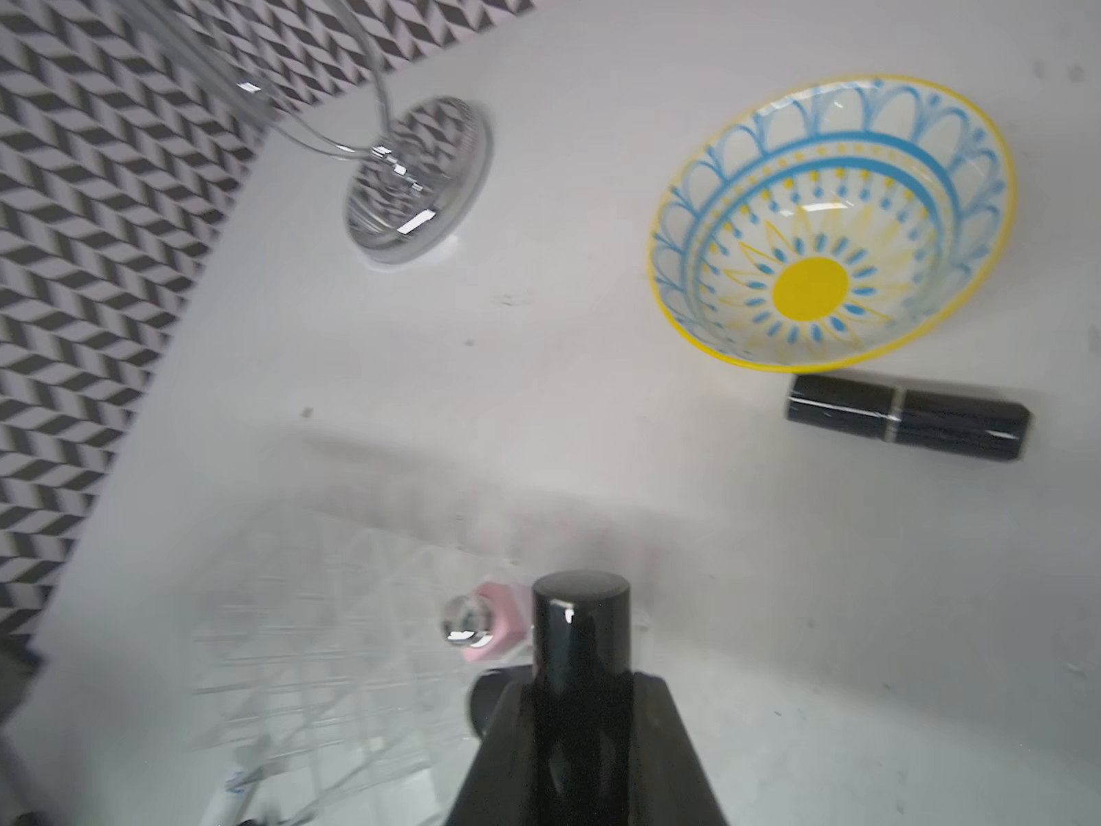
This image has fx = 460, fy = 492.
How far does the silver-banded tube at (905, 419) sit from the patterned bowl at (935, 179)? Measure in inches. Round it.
about 3 inches
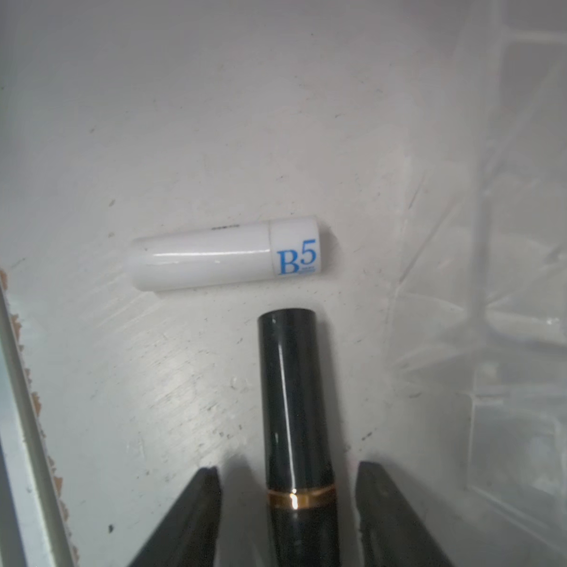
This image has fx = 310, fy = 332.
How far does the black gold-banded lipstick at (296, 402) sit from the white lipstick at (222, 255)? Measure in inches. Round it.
about 2 inches
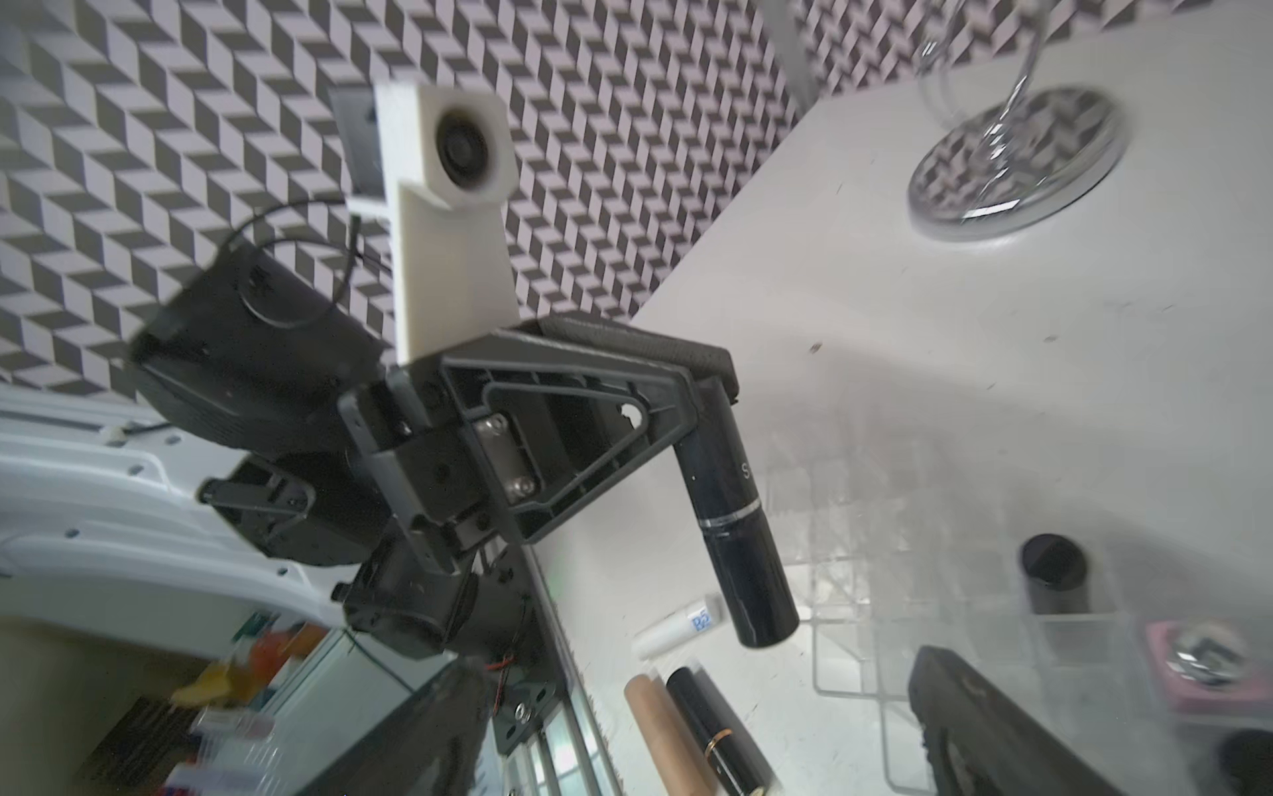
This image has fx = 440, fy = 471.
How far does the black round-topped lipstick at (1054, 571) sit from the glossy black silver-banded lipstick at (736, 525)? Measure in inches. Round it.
about 5 inches
